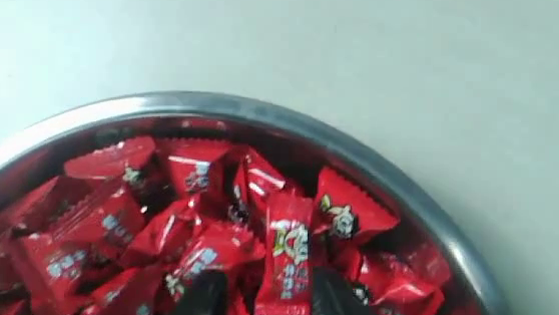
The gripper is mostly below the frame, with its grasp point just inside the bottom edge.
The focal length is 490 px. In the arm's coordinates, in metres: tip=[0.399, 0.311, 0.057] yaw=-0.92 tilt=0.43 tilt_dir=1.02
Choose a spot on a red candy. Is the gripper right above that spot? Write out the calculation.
Red candy: at (356, 218)
Spot straight below the gripper: (287, 276)
Error right in the image ≈ 0.022 m
Error up in the image ≈ 0.019 m
Image right, in the arm's axes = (cos(yaw), sin(yaw)) = (cos(-0.92), sin(-0.92)) = (0.606, -0.796)
Image up, in the arm's axes = (-sin(yaw), cos(yaw)) = (0.796, 0.606)
Move = error right × image right + error up × image up = 0.022 × (0.606, -0.796) + 0.019 × (0.796, 0.606) = (0.028, -0.006) m
Target = tip + move = (0.399, 0.311) + (0.028, -0.006) = (0.427, 0.305) m
Length of the move = √(0.028² + (-0.006)²) = 0.029 m
Lined up (within 0.02 m)? 0.029 ≥ 0.02, so no
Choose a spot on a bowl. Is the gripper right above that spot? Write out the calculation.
Bowl: at (303, 143)
Spot straight below the gripper: (287, 276)
Error right in the image ≈ 0.005 m
Error up in the image ≈ 0.044 m
Image right, in the arm's axes = (cos(yaw), sin(yaw)) = (cos(-0.92), sin(-0.92)) = (0.606, -0.796)
Image up, in the arm's axes = (-sin(yaw), cos(yaw)) = (0.796, 0.606)
Move = error right × image right + error up × image up = 0.005 × (0.606, -0.796) + 0.044 × (0.796, 0.606) = (0.038, 0.023) m
Target = tip + move = (0.399, 0.311) + (0.038, 0.023) = (0.437, 0.334) m
Length of the move = √(0.038² + 0.023²) = 0.044 m
Lined up (within 0.02 m)? 0.044 ≥ 0.02, so no
